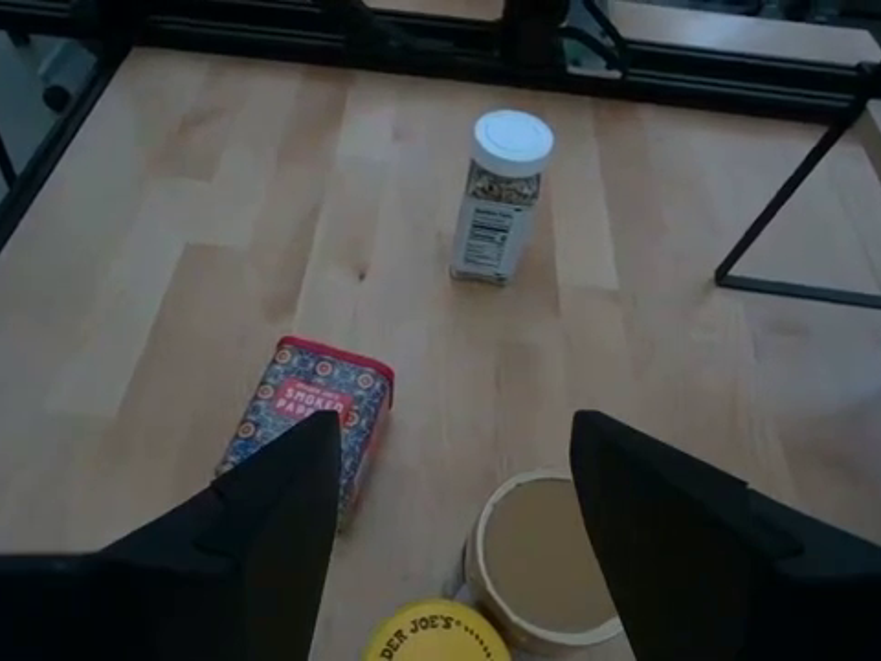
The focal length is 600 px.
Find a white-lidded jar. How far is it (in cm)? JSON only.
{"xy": [511, 134], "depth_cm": 33.0}
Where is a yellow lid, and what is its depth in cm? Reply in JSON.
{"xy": [437, 630], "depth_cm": 18.3}
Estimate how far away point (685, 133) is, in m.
0.522
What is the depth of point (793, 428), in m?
0.358
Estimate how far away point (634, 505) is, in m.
0.083
